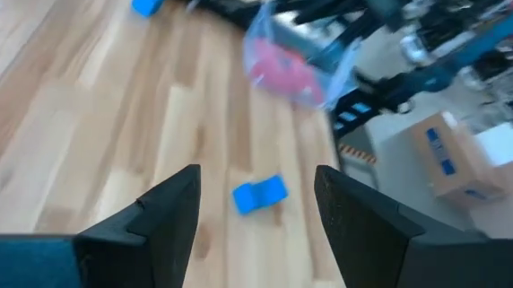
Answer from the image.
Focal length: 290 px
fingers-to-arch block located at (x=259, y=193) vertical offset, tool frame (centimetres; positive means down): 14
the arch block located at (x=259, y=193) observed depth (centimetres): 36
